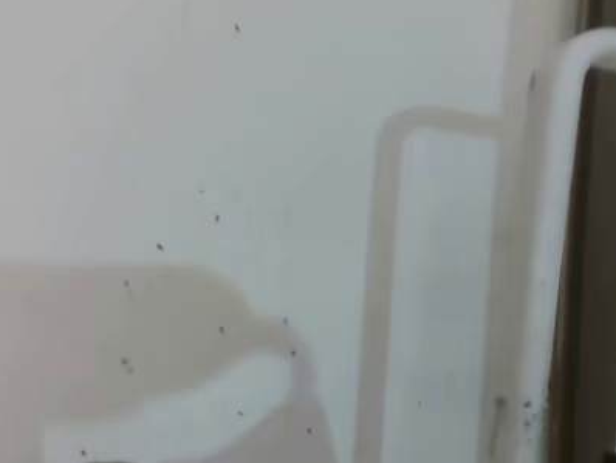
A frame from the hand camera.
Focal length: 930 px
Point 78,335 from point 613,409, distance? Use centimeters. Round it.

Approximately 12 centimeters

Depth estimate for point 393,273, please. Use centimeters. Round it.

Approximately 20 centimeters

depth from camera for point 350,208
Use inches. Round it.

Approximately 8 inches

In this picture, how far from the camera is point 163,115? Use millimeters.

Approximately 196 millimeters

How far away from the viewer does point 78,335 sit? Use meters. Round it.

Approximately 0.19 meters

